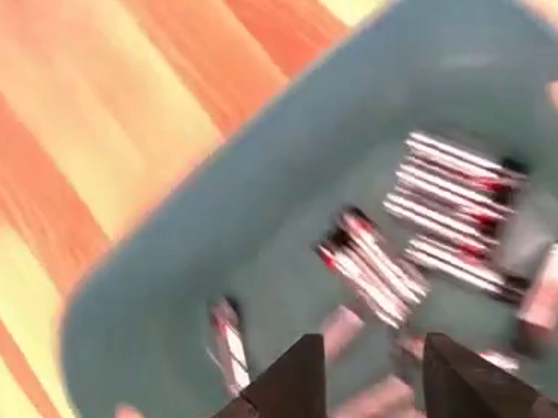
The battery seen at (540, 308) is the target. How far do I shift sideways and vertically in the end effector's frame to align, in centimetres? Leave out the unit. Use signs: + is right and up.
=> [7.9, -2.8]
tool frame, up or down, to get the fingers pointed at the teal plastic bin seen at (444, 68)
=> up
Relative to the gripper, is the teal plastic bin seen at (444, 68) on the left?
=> No.
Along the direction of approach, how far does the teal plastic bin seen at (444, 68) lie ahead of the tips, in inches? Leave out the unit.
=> 4.4
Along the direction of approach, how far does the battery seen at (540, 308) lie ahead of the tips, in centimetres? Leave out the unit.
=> 8.7
